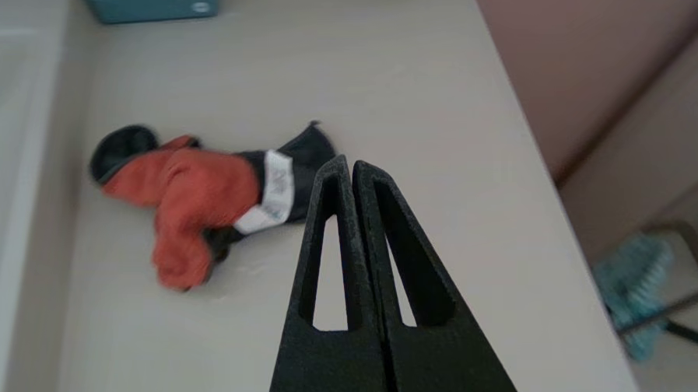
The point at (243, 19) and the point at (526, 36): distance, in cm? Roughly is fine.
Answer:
About 33cm
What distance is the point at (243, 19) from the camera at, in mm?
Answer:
About 452mm
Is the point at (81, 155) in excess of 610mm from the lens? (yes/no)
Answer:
No
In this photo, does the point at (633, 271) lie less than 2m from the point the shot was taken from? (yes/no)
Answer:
Yes
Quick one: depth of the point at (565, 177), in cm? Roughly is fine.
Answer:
About 89cm
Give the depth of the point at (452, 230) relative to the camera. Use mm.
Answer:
About 386mm
